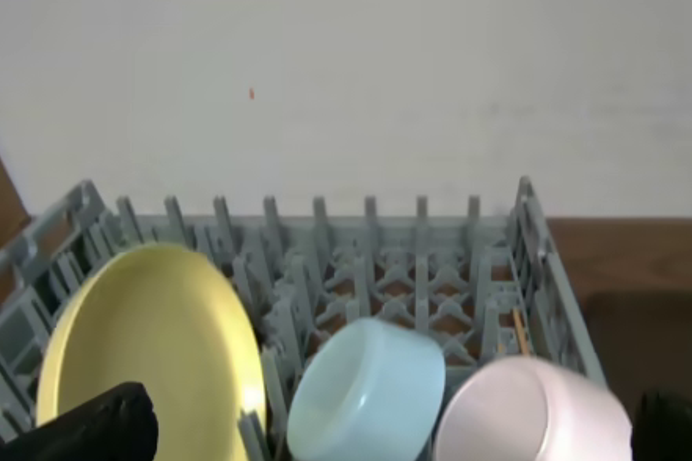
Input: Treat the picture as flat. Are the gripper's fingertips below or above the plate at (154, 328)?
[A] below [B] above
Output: A
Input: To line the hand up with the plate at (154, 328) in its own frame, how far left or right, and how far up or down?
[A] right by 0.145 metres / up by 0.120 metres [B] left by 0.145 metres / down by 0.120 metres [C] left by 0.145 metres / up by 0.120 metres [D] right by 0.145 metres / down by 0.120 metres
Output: B
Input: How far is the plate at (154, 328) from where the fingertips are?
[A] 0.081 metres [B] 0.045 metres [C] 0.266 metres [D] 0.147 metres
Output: C
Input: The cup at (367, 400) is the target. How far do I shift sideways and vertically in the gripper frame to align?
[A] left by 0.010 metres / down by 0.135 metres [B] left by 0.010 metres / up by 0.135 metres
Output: A
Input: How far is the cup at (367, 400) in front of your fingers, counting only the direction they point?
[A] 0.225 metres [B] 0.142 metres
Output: B
